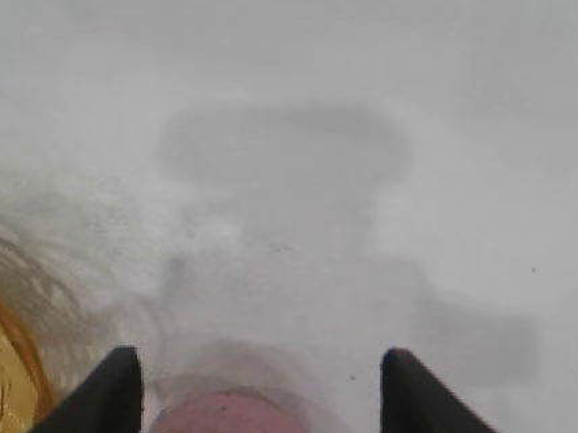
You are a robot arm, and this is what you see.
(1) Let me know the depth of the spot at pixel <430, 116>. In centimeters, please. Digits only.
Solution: 22.7
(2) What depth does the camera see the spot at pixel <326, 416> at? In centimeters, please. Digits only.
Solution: 22.8
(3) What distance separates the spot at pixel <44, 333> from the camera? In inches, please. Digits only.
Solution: 9.0
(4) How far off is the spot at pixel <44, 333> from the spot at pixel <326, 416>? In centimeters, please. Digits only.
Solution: 9.6
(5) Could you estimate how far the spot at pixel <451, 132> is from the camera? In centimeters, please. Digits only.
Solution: 22.7
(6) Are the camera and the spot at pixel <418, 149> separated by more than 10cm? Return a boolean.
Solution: True
